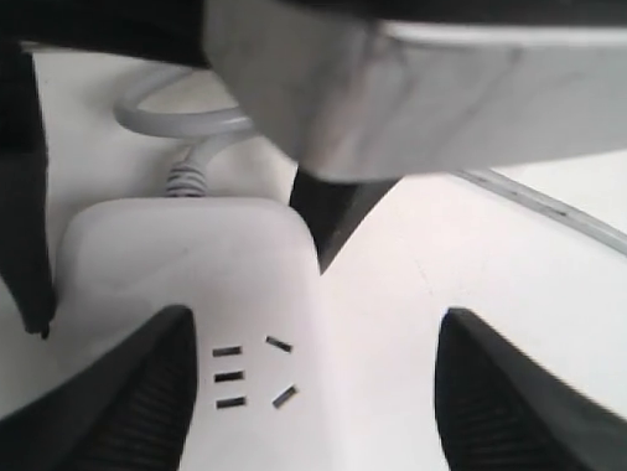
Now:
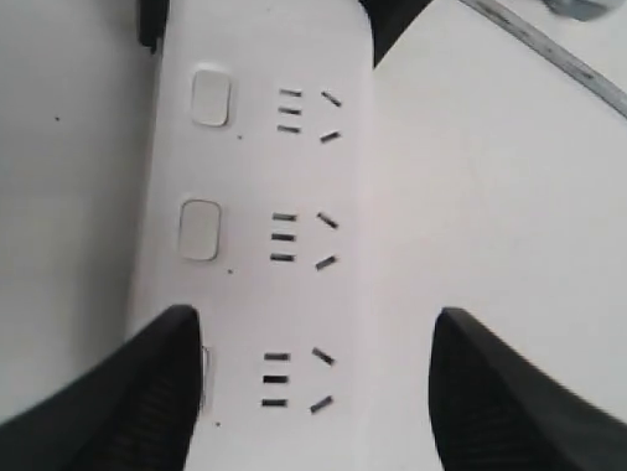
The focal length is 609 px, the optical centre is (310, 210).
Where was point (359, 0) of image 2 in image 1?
[291, 206]
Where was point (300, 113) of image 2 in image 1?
[243, 376]
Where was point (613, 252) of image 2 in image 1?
out of view
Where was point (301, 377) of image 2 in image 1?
out of view
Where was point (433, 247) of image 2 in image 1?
out of view
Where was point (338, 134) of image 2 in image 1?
[295, 389]
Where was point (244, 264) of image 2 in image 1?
out of view
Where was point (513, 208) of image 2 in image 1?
hidden
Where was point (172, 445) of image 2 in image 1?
on the gripper
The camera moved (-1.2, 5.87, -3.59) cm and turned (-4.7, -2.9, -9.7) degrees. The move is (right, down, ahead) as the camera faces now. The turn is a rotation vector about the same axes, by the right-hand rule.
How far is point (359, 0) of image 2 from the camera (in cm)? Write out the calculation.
In image 1: (291, 206)
Lens distortion: small
With the camera's turn undone = (291, 206) rotated by (4.7, 2.9, 9.7) degrees = (327, 156)
Disparity in y = 156 - 0 = 156 px
Pixels from centre = 156 - 210 = -54 px
Depth = (focal length * move down - pixels from centre * move ahead) / disparity = (609 * 5.87 - (-54) * (-3.59)) / 156 = (3574.83 - 193.86) / 156 = 3380.97 / 156 = 21.7 cm
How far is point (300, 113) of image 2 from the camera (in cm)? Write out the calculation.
In image 1: (243, 376)
Lens distortion: small
With the camera's turn undone = (243, 376) rotated by (4.7, 2.9, 9.7) degrees = (253, 312)
Disparity in y = 312 - 113 = 199 px
Pixels from centre = 312 - 210 = 102 px
Depth = (focal length * move down - pixels from centre * move ahead) / disparity = (609 * 5.87 - 102 * (-3.59)) / 199 = (3574.83 - (-366.18)) / 199 = 3941.01 / 199 = 19.8 cm
